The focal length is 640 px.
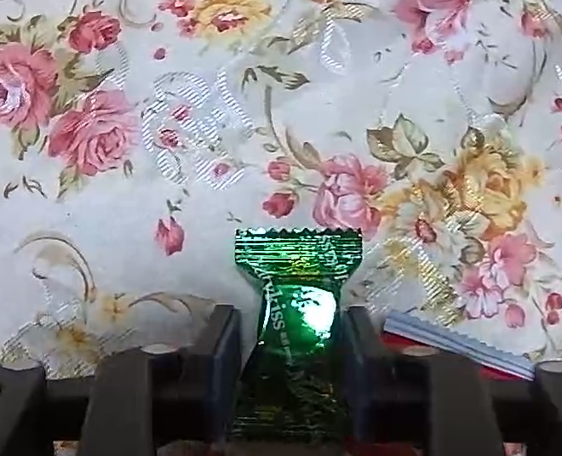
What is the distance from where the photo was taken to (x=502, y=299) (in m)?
0.173

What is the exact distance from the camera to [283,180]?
176 millimetres

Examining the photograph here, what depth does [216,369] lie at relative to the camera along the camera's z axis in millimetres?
108

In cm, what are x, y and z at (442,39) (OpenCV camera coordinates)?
(5.0, -5.8, 18.8)

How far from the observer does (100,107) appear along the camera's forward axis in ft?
0.572

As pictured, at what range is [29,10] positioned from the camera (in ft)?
0.595

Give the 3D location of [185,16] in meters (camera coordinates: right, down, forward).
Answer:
(-0.029, -0.063, 0.182)

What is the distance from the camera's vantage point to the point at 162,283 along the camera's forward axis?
0.553 feet

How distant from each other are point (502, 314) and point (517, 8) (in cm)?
9.7

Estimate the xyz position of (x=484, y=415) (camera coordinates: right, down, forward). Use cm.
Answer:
(2.8, 2.6, 8.2)

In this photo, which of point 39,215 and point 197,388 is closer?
point 197,388

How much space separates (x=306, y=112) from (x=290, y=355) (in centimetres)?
7.2

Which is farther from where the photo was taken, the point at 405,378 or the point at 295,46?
the point at 295,46

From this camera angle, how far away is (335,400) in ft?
0.468

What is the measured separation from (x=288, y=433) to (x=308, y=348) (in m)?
0.021

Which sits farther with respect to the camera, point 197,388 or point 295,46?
point 295,46

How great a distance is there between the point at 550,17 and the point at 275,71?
0.301ft

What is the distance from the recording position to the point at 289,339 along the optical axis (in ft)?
0.485

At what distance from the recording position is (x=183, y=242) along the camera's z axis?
17.2cm

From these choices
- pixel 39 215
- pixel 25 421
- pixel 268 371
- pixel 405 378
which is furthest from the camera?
pixel 39 215

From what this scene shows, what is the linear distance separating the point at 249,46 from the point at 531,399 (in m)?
0.128

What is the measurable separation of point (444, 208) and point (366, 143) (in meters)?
0.029

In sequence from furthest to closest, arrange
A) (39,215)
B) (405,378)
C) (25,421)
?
(39,215), (405,378), (25,421)
